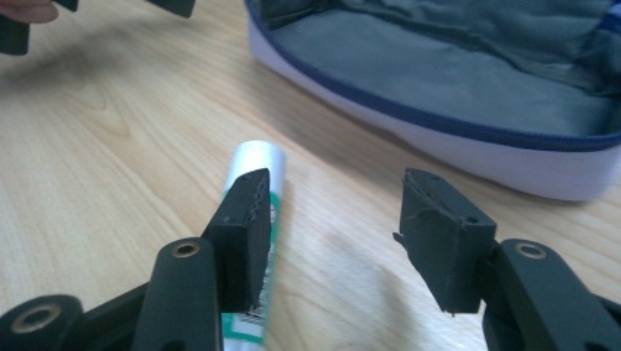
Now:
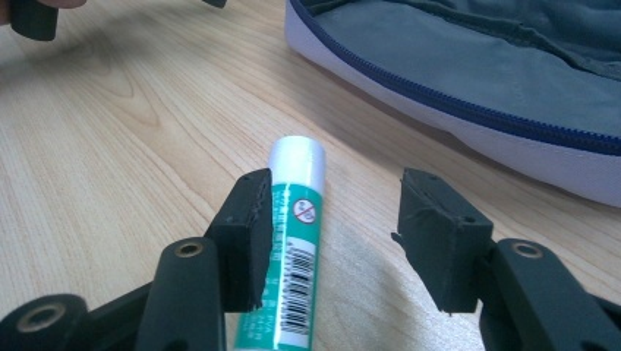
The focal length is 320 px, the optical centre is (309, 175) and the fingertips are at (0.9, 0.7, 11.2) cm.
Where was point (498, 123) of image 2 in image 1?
[442, 125]
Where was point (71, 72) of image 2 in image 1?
[46, 87]
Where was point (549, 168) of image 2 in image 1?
[483, 164]
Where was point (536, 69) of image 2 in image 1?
[483, 72]
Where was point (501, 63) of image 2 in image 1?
[451, 68]
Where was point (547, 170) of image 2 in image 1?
[481, 166]
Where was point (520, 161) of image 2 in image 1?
[459, 158]
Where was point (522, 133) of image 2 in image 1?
[464, 134]
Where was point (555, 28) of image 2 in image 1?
[501, 34]
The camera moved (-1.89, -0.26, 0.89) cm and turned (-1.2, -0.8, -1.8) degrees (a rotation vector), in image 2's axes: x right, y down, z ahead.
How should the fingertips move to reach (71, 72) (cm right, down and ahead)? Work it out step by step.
Match in image 1: (46, 87)
Lens distortion: small
Without the rotation = (46, 87) rotated by (1.2, 0.8, 1.8) degrees = (55, 73)
Shift in x = 55 - 71 = -16 px
Pixels from centre = 55 - 309 = -254 px
Depth = (focal length * move right - pixels from centre * move ahead) / shift = (320 * (-1.89) - (-254) * 0.89) / (-16) = (-604.8 - (-226.06)) / (-16) = -378.74 / (-16) = 23.7 cm
Right of the camera: about -17.9 cm
Down from the camera: about -7.7 cm
From the fingertips = (right, down, depth) - fingertips = (-17.9, -7.7, 23.7) - (0.9, 0.7, 11.2) = (-18.8, -8.4, 12.5) cm
Between the fingers? no
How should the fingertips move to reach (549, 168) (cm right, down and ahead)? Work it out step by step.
Match in image 1: (483, 164)
Lens distortion: small
Without the rotation = (483, 164) rotated by (1.2, 0.8, 1.8) degrees = (489, 163)
Shift in x = 489 - 549 = -60 px
Pixels from centre = 489 - 309 = 180 px
Depth = (focal length * move right - pixels from centre * move ahead) / shift = (320 * (-1.89) - 180 * 0.89) / (-60) = (-604.8 - 160.2) / (-60) = -765 / (-60) = 12.8 cm
Right of the camera = (x - centre x) * depth / focal length = (549 - 309) * 12.8 / 320 = 9.6 cm
Down from the camera = (y - centre y) * depth / focal length = (168 - 175) * 12.8 / 320 = -0.3 cm
From the fingertips = (right, down, depth) - fingertips = (9.6, -0.3, 12.8) - (0.9, 0.7, 11.2) = (8.7, -1.0, 1.6) cm
Between the fingers? no
